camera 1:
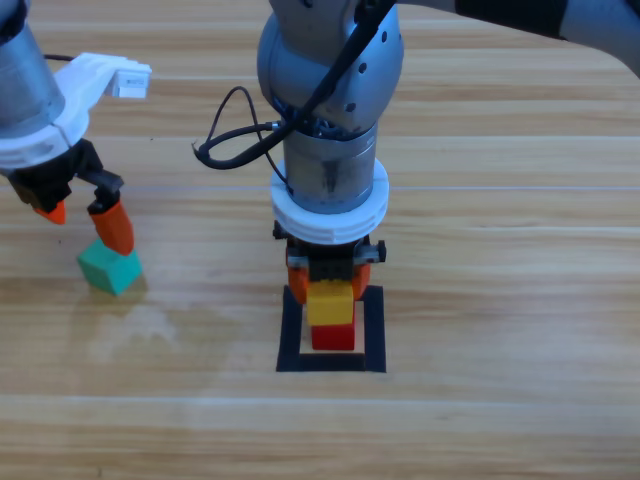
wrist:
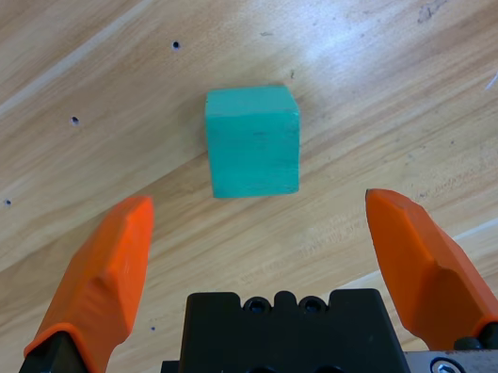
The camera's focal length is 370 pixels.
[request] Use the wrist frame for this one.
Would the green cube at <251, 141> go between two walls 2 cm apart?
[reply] No.
